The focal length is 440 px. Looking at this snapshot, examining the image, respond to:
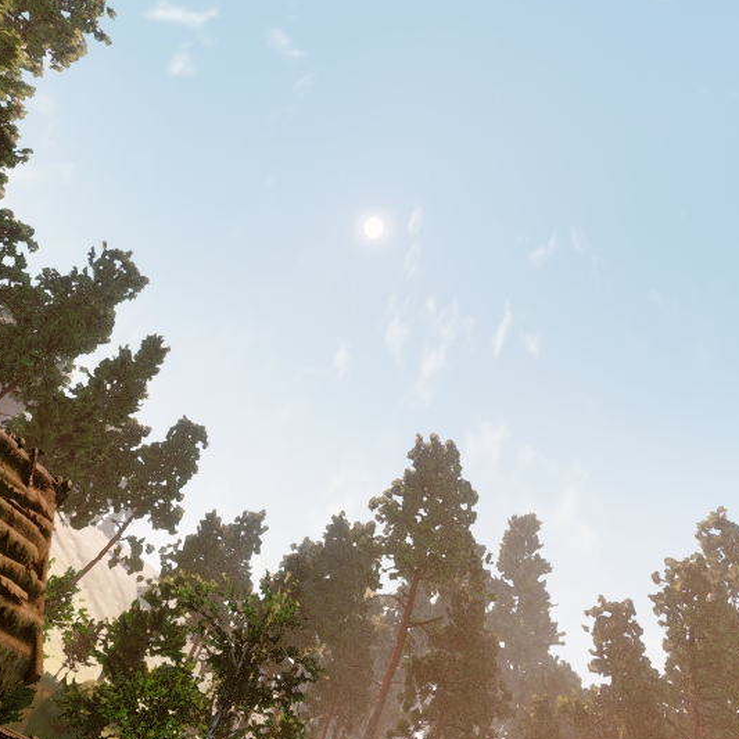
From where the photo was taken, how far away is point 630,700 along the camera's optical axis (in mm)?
52340

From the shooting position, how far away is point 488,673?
51.0m

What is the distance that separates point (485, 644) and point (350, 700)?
68.5 feet

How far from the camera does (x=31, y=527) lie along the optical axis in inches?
442

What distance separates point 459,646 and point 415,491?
69.5 feet

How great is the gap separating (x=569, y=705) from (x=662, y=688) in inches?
436

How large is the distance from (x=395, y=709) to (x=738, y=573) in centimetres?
5833

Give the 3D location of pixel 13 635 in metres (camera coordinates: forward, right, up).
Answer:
(9.00, -7.63, -5.71)

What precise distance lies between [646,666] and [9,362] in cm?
8039

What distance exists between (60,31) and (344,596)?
264ft

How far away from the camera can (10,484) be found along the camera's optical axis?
11.5 metres

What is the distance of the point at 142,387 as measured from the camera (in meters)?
52.4

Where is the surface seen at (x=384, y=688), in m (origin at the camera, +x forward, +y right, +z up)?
(52.37, 1.81, -39.20)

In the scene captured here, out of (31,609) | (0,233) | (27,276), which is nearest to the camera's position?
(31,609)

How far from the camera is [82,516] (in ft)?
152

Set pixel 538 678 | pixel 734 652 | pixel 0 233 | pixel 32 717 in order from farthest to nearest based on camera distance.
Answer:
pixel 538 678 > pixel 734 652 > pixel 0 233 > pixel 32 717

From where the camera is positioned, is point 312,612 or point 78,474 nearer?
point 78,474

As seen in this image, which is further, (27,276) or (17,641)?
(27,276)

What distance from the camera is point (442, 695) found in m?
51.4

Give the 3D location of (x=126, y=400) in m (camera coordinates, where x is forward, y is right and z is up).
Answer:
(48.81, -27.19, -3.55)

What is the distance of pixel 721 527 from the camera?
239ft

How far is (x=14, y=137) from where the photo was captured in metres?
32.2

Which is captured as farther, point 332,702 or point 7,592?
point 332,702
